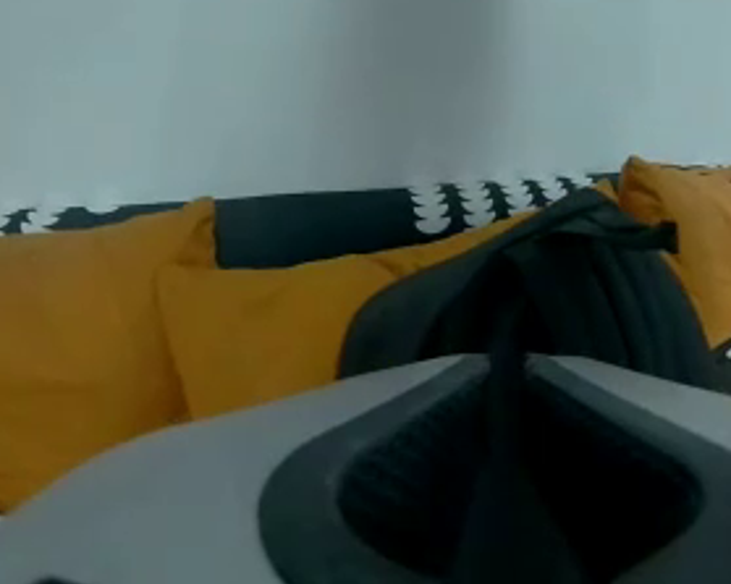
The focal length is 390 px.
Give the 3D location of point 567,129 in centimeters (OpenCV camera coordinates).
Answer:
(32.0, -25.8, 54.9)

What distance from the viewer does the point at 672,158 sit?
0.640 metres

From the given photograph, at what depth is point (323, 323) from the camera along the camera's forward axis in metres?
0.360

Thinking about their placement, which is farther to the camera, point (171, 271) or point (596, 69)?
point (596, 69)

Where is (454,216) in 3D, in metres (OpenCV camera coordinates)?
(0.115, -0.099, 0.520)

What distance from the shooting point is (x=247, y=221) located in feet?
1.663

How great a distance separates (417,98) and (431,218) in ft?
0.535

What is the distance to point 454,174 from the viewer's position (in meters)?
0.556

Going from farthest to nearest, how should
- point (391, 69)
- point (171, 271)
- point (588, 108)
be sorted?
point (588, 108)
point (391, 69)
point (171, 271)

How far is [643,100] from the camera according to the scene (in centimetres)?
53.6

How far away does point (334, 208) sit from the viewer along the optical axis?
52.3 centimetres

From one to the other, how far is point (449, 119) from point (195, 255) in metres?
0.356

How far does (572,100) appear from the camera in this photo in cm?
51.7

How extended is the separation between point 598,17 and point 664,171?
0.893 ft

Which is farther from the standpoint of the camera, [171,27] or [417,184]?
[417,184]

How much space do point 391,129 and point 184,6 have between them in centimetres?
28.9

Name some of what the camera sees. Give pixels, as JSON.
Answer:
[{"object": "backpack", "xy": [554, 299]}, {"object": "thin black strap", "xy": [530, 561]}]

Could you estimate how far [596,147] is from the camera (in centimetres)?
58.1
